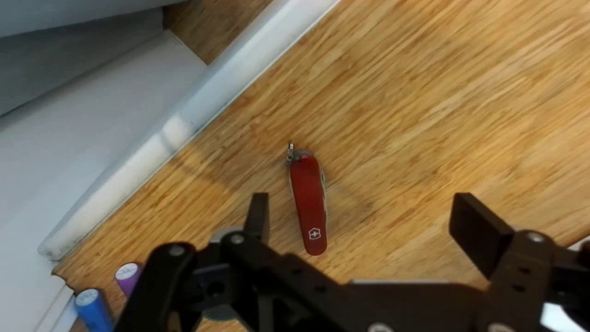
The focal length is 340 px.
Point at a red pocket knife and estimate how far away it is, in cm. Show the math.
Location: (306, 175)
Opposite edges: (294, 199), (324, 195)
Size in the image = √((324 - 294)² + (199 - 195)²) = 30 px
True size ≈ 2.1 cm
Depth = focal length · true size / size in the image = 340 · 2.1 / 30 = 23.8 cm
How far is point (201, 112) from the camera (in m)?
0.227
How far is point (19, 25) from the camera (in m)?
0.267
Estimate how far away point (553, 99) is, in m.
0.233
